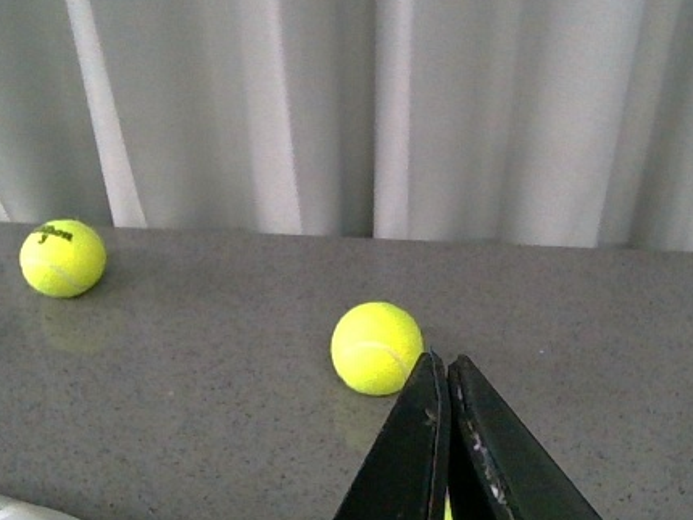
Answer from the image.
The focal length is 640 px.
Estimate how far from the lens the spot at 669,253 is.
Approximately 64.6 centimetres
Checking: how far is the spot at 44,458 from my camera right now?
Approximately 44.4 centimetres
closer one? the spot at 271,61 / the spot at 74,153
The spot at 271,61
what depth is the spot at 487,288 at
Approximately 59.7 centimetres
please estimate depth for the spot at 276,57
Approximately 56.4 centimetres
What distance separates the spot at 131,306 from the camera?
Approximately 58.2 centimetres
How far off is the spot at 131,306 from the spot at 44,458?
Approximately 16.5 centimetres
